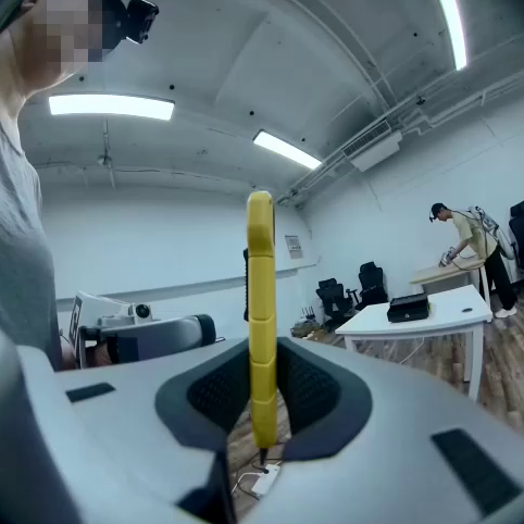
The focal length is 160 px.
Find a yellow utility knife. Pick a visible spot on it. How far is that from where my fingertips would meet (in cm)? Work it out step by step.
Where the fingertips would meet: at (254, 333), depth ~ 10.7 cm
Yellow utility knife: at (261, 307), depth ~ 8.8 cm
Forward = object depth - fingertip depth = 8.8 - 10.7 = -1.9 cm
Right of the fingertips ~ 0.5 cm
Down from the fingertips ~ -2.5 cm
Distance = sqrt(forward**2 + right**2 + down**2) = sqrt((-1.9)**2 + 0.5**2 + (-2.5)**2) = 3.2 cm
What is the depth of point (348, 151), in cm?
213.0
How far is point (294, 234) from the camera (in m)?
3.632
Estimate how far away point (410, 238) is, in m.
2.182
